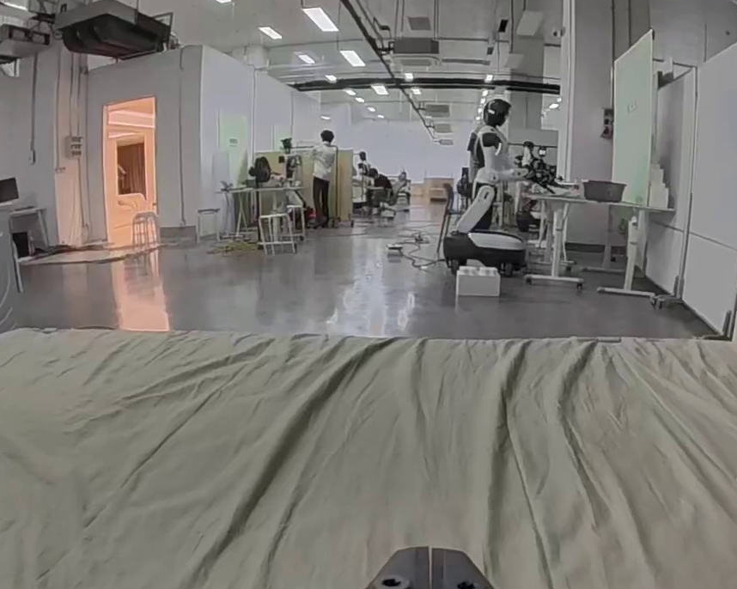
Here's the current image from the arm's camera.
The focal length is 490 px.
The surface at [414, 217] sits 676 centimetres from the camera.
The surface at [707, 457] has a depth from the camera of 50 centimetres.
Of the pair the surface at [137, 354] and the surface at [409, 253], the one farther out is the surface at [409, 253].
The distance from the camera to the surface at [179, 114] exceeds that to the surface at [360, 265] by 191 centimetres.
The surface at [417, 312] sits 320 centimetres from the camera.
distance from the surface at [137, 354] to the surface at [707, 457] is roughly 103 centimetres
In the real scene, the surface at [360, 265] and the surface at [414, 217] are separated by 224 centimetres, point to point.
